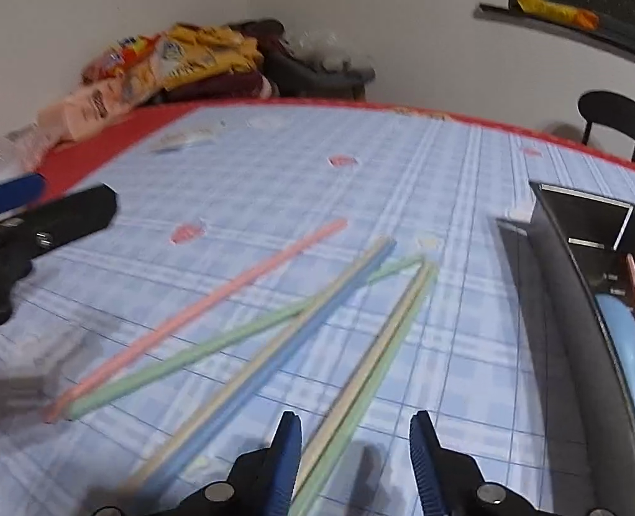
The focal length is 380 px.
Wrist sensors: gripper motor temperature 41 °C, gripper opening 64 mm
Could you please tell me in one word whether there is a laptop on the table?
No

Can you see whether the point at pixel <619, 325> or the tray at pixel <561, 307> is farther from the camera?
the tray

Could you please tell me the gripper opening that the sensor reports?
64 mm

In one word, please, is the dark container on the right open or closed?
Open

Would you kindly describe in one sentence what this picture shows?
Several thin pink, green, beige and blue sticks lie on a table with a blue checked cloth, with gripper jaws in the foreground, a dark container on the right and a pile of colourful packages in the background.

